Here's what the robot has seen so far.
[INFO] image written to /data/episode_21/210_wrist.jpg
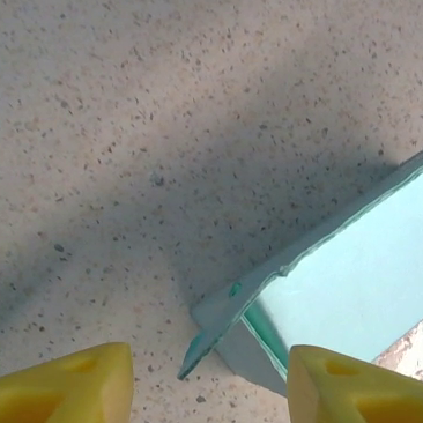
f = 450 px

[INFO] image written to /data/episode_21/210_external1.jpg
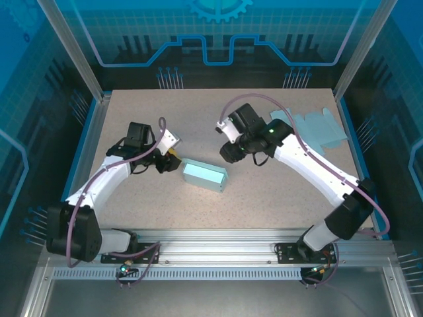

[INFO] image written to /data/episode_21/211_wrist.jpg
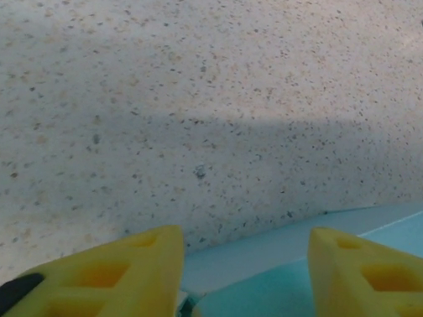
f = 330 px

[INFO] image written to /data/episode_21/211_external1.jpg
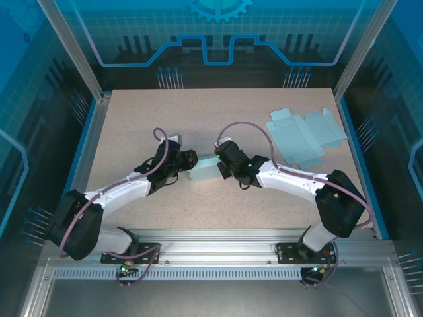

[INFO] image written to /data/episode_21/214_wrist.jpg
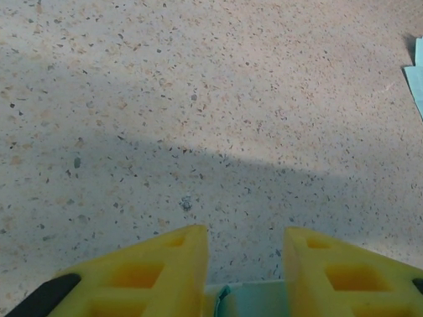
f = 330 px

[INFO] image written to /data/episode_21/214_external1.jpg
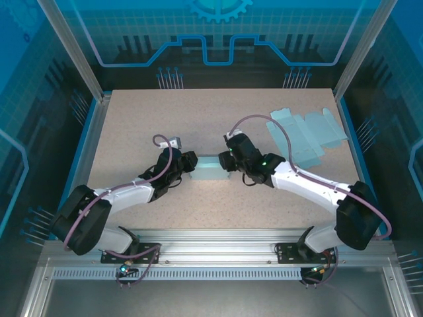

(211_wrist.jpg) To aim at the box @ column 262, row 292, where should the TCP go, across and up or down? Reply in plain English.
The alignment correction needed for the box @ column 262, row 292 in the end effector's frame is 0.2 in to the right and 0.3 in down.
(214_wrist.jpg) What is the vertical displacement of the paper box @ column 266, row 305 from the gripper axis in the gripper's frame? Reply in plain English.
The gripper-frame vertical offset from the gripper line to the paper box @ column 266, row 305 comes out to 0.3 in down.
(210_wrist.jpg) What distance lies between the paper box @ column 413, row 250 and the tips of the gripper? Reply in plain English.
The separation between the fingertips and the paper box @ column 413, row 250 measures 3.4 in.
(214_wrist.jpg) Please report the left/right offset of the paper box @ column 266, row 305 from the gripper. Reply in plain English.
Compared with the fingertips, the paper box @ column 266, row 305 sits off to the side by 0.2 in to the right.
